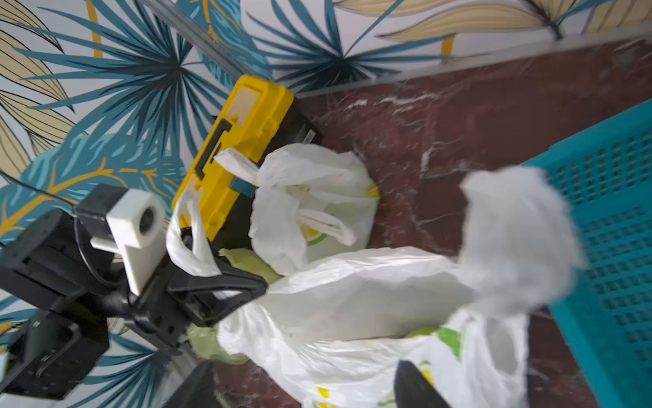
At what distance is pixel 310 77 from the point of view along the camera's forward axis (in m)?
0.726

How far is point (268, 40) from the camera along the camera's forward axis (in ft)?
2.132

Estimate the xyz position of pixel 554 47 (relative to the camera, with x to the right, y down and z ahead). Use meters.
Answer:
(0.336, -0.215, 0.451)

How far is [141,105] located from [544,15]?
76.2 cm

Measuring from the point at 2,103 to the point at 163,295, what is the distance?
549mm

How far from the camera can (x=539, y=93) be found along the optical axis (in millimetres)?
428

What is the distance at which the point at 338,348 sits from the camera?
23.8cm

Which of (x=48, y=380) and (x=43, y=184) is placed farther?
(x=43, y=184)

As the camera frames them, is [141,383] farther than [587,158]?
Yes

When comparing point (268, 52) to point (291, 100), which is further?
point (268, 52)

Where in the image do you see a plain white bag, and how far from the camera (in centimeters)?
(311,200), 44.2 centimeters

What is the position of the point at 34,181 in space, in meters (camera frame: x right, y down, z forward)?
(-0.564, -0.040, 0.489)

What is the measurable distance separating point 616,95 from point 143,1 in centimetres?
84.3

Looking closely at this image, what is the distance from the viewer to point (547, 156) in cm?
30.2

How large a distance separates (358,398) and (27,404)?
0.309 m

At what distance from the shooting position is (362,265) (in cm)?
25.2

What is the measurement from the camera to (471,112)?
476mm

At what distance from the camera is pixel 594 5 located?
40.5 centimetres
